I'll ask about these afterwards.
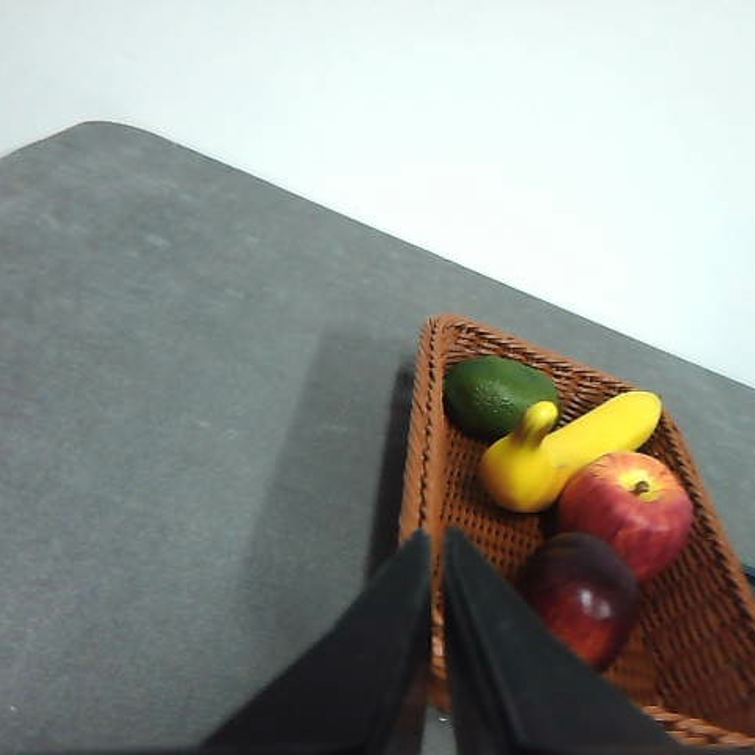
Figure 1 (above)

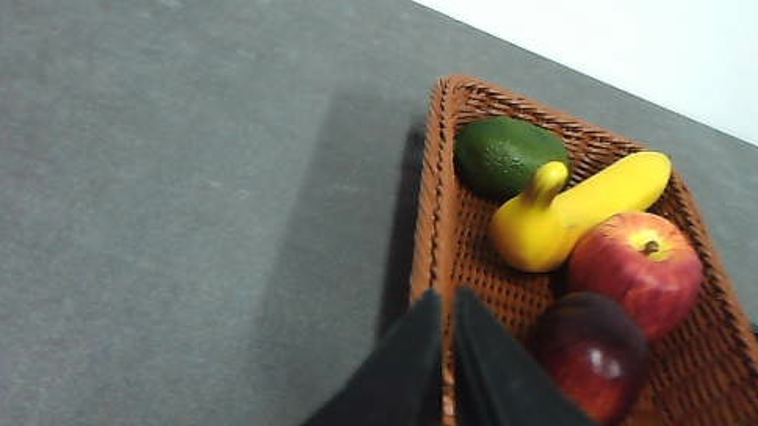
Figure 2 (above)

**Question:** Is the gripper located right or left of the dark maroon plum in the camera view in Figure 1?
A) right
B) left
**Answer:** B

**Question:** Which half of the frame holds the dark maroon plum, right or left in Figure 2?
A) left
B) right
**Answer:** B

